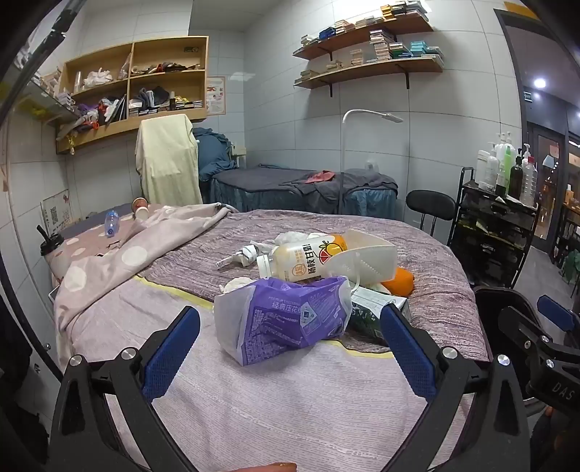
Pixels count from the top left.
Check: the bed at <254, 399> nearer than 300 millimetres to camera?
yes
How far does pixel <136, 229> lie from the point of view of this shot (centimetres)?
53.3 centimetres
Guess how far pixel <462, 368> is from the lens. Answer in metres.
0.051 metres
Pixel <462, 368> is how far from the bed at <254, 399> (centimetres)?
17.4 centimetres
